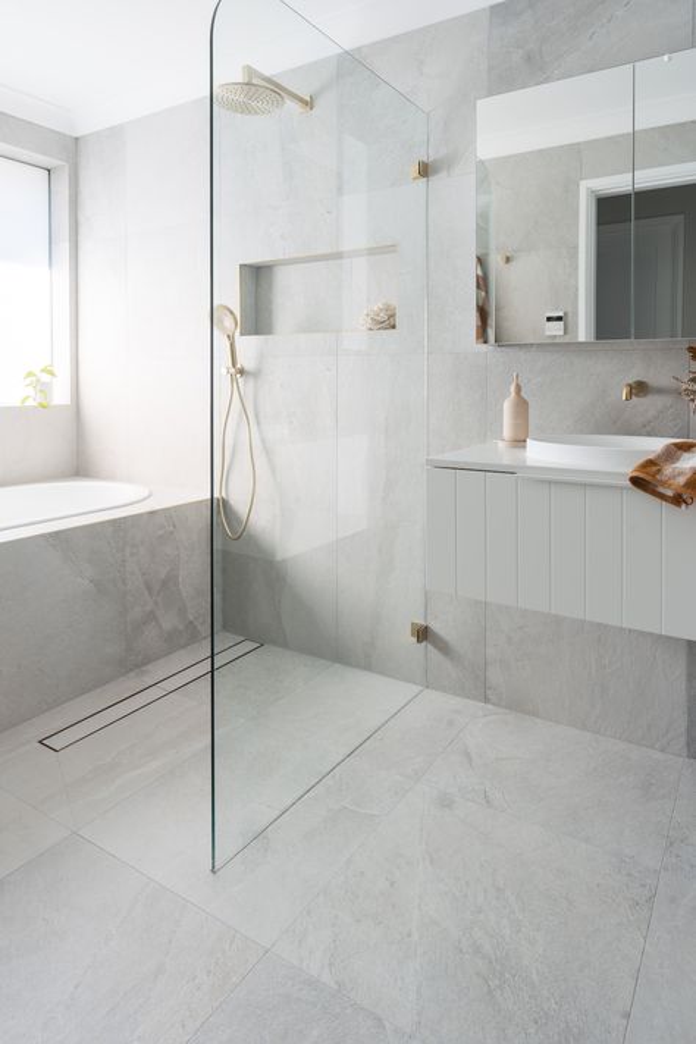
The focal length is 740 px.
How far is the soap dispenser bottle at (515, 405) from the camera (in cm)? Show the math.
Endpoints: (515, 374), (515, 446)
Actual span ≈ 22.2 cm
Span in the image = 446 - 374 = 72 px
Depth = focal length · actual span / span in the image = 740 · 22.2 / 72 = 228.2 cm
